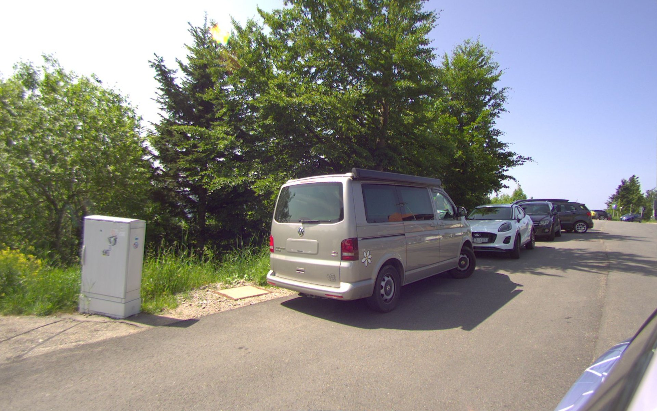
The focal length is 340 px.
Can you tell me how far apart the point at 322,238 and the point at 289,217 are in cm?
80

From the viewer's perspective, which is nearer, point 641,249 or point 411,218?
point 411,218

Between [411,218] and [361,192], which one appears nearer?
[361,192]

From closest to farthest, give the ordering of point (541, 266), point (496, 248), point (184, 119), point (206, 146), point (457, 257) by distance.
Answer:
point (457, 257)
point (541, 266)
point (496, 248)
point (206, 146)
point (184, 119)

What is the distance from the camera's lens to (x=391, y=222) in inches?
197

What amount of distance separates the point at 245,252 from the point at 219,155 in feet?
18.7

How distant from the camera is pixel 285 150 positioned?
44.2ft

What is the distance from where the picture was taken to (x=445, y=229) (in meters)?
6.32

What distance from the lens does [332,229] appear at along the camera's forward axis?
4594mm

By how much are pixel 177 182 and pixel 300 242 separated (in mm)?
8140

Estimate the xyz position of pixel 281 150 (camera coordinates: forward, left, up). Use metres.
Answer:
(13.15, 1.65, 1.92)

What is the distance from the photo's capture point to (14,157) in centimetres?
744

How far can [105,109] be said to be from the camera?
9547mm

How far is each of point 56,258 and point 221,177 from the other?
3.99m

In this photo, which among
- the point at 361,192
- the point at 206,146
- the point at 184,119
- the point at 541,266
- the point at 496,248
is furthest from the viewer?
the point at 184,119

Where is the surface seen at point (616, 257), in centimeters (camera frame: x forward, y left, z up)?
(907, -779, -143)

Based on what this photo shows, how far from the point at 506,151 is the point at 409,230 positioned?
14.8 m

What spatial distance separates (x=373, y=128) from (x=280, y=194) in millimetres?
5442

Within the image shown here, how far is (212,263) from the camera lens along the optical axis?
12.8 metres

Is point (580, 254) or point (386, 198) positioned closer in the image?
point (386, 198)

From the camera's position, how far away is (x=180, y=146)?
1037 centimetres

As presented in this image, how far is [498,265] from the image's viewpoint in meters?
8.39

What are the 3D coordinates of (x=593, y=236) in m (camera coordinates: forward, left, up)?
(15.37, -12.19, -1.50)
